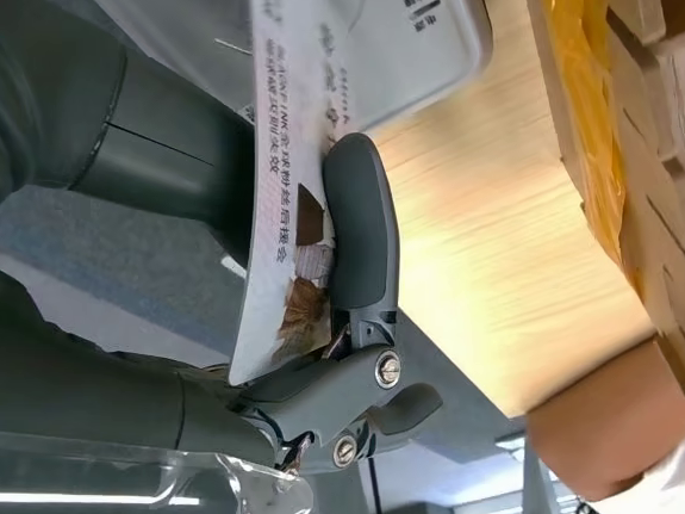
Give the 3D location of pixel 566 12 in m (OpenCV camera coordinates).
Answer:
(0.056, -0.062, 0.131)

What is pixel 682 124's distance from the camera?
0.491 feet

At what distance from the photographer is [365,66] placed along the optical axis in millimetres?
153

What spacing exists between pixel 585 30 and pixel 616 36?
2.0 cm

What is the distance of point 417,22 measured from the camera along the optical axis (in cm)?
14.6

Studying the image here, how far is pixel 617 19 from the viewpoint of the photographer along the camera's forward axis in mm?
108

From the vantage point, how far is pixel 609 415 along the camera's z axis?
456 millimetres

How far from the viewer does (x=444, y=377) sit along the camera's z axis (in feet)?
8.663

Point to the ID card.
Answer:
(291, 171)

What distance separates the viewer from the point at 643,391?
436 mm

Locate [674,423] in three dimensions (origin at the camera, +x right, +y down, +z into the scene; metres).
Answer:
(0.284, 0.143, 0.433)

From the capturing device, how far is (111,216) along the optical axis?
1425 millimetres
